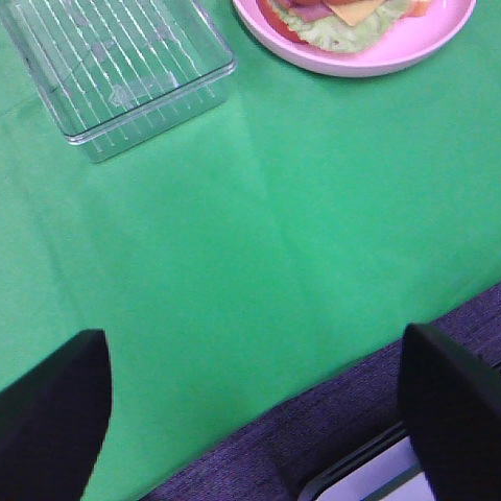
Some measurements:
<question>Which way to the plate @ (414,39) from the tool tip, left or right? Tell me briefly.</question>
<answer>Right, as far as I can tell.</answer>
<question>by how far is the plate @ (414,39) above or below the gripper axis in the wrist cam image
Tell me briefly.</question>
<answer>Jog 0.066 metres up.</answer>
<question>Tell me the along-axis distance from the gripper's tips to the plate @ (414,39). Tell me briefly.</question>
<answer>About 0.358 metres.</answer>
